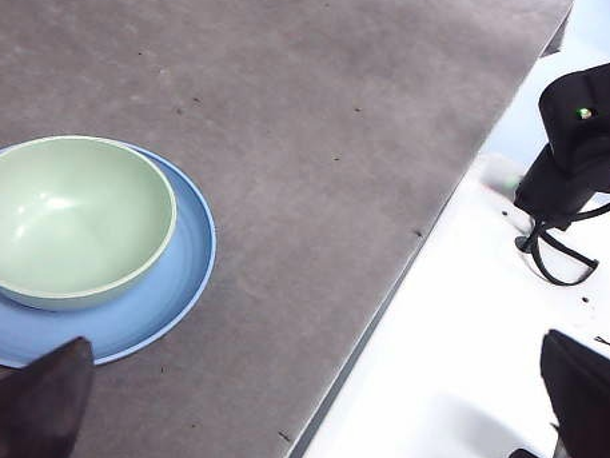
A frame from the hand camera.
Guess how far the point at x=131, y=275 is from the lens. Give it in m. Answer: 0.416
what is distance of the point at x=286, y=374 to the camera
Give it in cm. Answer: 43.6
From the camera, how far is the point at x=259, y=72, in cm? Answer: 63.5
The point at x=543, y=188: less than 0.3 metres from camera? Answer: no
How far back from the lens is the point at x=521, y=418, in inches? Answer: 17.9
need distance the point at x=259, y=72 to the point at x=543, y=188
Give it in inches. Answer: 12.1
